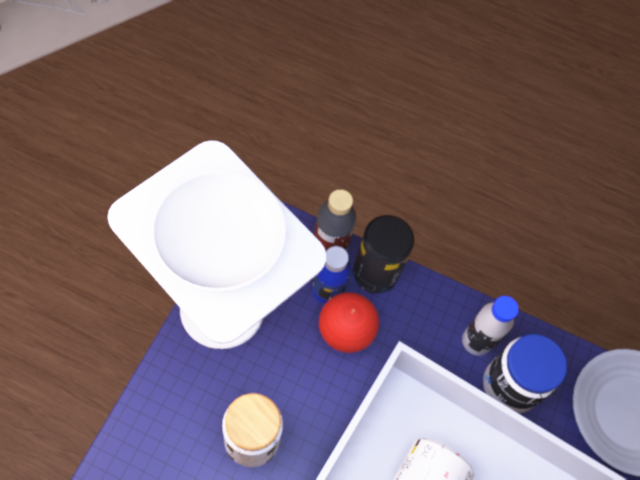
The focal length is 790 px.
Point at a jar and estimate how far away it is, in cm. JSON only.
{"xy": [525, 372], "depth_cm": 95.9}
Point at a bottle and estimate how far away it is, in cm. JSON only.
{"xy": [332, 275], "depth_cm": 101.4}
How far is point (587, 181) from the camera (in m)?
2.11
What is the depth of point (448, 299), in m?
1.11
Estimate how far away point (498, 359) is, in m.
1.00
